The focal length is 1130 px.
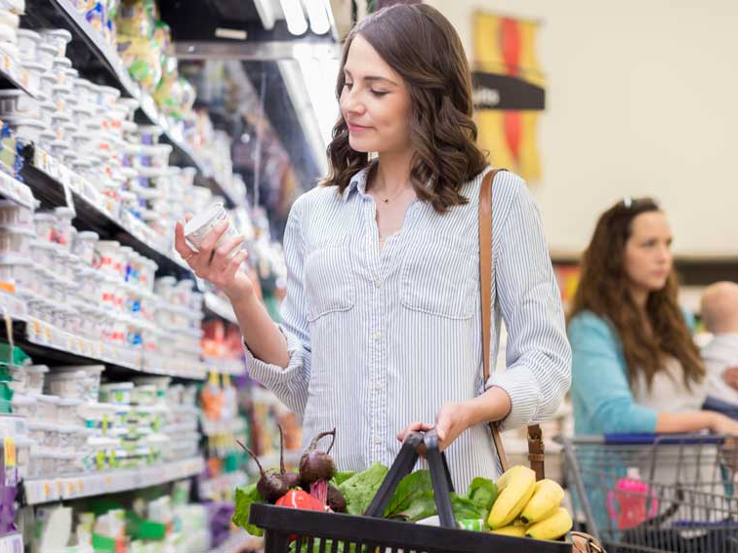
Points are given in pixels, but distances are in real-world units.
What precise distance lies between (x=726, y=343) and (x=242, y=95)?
6.77 ft

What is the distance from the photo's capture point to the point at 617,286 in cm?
392

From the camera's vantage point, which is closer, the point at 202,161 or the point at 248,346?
the point at 248,346

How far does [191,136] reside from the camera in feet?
14.3

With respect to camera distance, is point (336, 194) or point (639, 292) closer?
point (336, 194)

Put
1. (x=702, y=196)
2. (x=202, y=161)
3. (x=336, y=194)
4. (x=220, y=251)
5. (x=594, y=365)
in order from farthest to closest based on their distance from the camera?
(x=702, y=196) → (x=202, y=161) → (x=594, y=365) → (x=336, y=194) → (x=220, y=251)

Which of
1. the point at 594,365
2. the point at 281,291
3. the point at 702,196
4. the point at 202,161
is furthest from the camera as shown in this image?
the point at 702,196

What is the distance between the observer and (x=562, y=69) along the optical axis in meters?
10.1

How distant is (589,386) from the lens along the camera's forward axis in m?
3.76

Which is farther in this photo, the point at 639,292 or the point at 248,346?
the point at 639,292

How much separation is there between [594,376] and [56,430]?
1.77m

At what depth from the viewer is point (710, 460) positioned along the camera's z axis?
3.89 metres

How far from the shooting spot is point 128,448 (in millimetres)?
3525

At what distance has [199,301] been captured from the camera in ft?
15.1

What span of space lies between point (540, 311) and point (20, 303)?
114 centimetres

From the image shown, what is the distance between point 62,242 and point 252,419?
2.99m

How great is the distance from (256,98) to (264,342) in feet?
7.67

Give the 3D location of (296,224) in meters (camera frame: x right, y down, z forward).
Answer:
(-0.14, -0.10, 2.16)

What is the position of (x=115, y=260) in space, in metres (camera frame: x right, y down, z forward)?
(-0.77, -0.05, 3.43)

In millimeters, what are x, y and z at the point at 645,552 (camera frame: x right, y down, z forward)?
(772, 771, 3161)

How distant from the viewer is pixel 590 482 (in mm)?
3353

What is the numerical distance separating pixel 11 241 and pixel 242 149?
2.25 meters

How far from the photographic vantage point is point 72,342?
2.83 metres
